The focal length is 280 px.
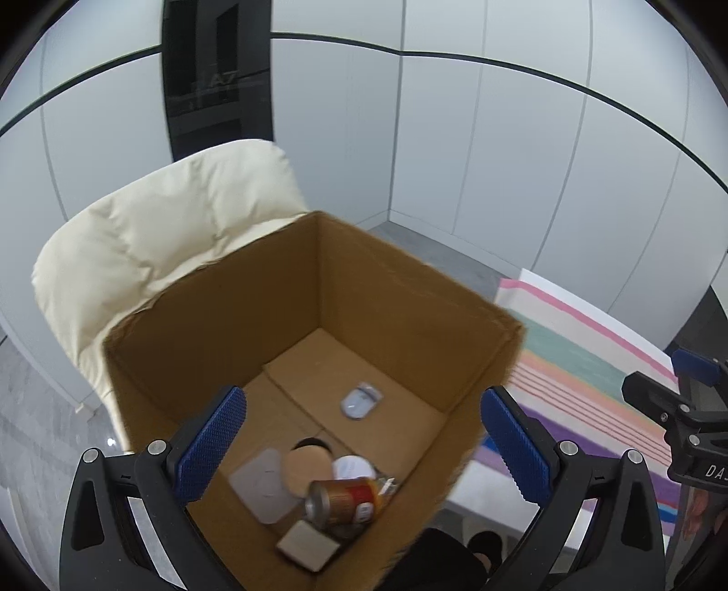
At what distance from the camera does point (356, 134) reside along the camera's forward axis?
1094 millimetres

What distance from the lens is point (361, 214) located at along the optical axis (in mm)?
1438

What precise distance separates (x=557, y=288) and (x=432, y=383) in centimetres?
42.5

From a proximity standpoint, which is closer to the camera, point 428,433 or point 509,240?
point 428,433

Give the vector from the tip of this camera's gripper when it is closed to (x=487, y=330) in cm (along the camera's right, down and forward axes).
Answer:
(12.4, -1.2, 12.5)

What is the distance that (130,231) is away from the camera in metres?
0.301

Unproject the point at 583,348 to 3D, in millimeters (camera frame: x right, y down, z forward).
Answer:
(426, 80, 410)

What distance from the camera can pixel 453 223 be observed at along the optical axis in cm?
136.7

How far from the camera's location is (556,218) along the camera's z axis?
966mm

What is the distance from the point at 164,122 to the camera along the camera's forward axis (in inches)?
19.78

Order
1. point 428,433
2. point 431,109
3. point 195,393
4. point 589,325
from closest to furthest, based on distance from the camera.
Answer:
point 195,393 < point 428,433 < point 589,325 < point 431,109

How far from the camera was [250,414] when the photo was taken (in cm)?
34.9

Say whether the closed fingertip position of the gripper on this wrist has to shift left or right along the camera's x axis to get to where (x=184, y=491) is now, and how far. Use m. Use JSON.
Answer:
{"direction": "left", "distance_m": 0.050}

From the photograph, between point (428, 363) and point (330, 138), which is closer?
point (428, 363)

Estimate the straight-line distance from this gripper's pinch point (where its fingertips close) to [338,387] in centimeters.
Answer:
27.9

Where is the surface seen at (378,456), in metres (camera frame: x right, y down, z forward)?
(0.021, 0.192, 0.322)

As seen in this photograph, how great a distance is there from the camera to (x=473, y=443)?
0.149m

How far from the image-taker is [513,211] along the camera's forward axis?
1.106 m

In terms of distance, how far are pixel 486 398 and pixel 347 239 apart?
257 mm

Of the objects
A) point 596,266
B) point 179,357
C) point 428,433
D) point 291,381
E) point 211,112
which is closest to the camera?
point 179,357

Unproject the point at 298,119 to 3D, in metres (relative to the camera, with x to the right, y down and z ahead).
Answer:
(-0.235, -0.690, 0.842)

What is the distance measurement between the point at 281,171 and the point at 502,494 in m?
0.602

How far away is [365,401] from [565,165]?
117.9 cm

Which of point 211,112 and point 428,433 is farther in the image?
point 211,112

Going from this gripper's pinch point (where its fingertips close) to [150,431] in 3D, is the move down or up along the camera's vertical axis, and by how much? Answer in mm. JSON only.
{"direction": "down", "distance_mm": 73}

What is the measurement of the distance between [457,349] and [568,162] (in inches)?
43.07

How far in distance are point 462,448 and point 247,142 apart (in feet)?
1.796
